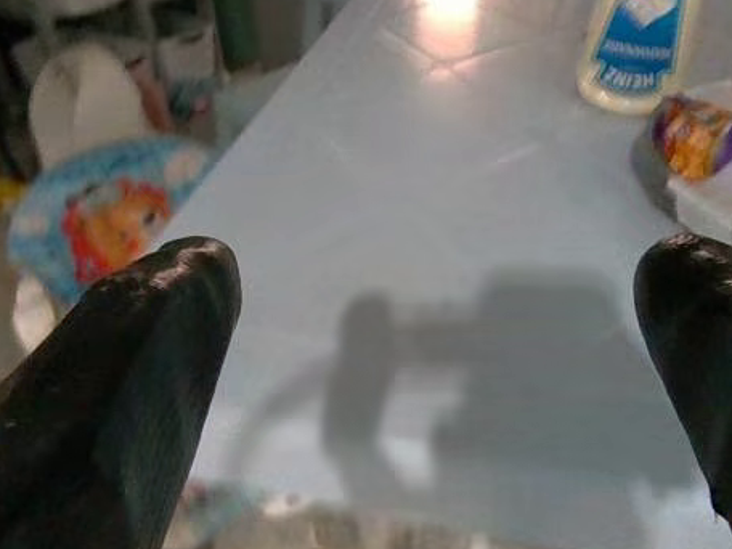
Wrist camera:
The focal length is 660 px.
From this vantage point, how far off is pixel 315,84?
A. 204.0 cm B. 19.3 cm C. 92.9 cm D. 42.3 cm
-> D. 42.3 cm
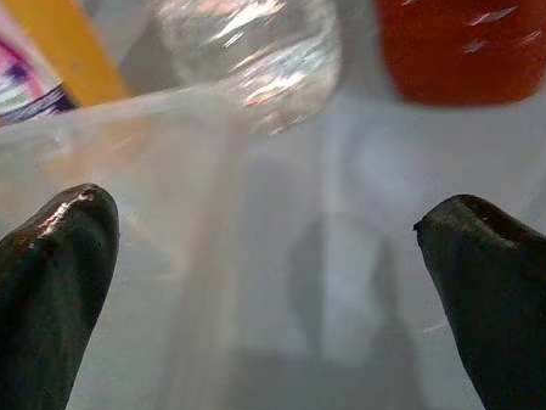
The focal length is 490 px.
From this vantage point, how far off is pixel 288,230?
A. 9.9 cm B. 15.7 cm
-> B. 15.7 cm
